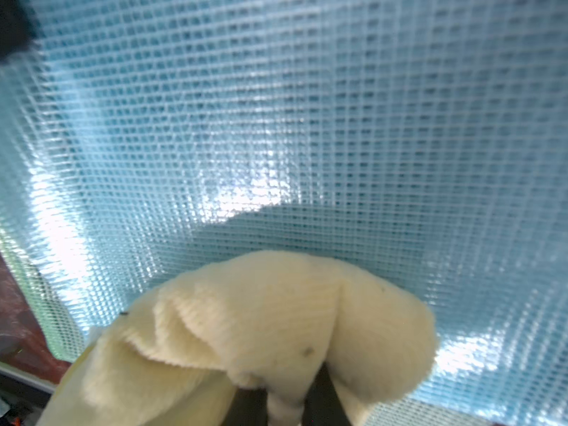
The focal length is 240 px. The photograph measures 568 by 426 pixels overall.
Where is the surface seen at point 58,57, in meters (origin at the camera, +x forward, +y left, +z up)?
(0.073, 0.070, 0.045)

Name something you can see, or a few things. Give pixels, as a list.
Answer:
- cloth (261, 324)
- blue mesh (316, 129)

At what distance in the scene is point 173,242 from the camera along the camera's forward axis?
0.315 feet

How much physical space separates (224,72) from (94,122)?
0.051 meters

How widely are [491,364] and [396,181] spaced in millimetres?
74

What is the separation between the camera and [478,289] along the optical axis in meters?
0.075

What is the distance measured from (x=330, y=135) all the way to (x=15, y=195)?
13.9cm

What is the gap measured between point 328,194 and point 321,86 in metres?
0.028

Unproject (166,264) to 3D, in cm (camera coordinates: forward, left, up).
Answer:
(10.2, 5.0, -2.0)

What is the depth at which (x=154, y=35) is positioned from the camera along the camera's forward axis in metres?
0.064

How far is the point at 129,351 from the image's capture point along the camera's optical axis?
0.267 ft

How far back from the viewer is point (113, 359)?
0.081 metres

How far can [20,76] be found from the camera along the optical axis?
80 mm

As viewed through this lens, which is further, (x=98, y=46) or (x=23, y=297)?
(x=23, y=297)

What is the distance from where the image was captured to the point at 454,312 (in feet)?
0.264

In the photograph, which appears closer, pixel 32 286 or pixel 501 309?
pixel 501 309

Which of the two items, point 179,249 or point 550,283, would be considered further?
point 179,249

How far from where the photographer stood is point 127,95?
0.073m
